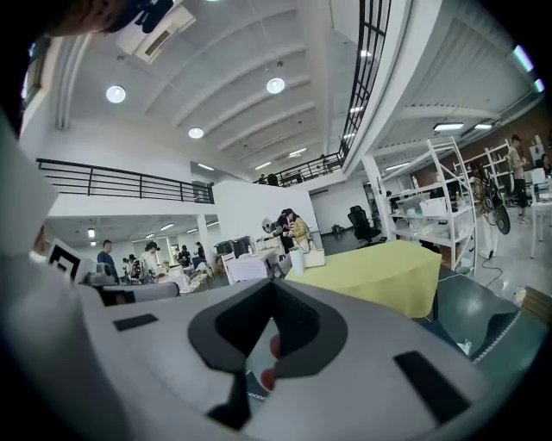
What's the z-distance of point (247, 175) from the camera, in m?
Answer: 9.433m.
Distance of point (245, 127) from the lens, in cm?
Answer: 591.8cm.
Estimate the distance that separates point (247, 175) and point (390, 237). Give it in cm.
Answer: 910.9cm.
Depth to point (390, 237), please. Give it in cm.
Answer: 265.8cm.
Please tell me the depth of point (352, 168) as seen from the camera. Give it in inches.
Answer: 161.8in.
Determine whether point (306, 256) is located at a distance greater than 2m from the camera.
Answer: Nope.
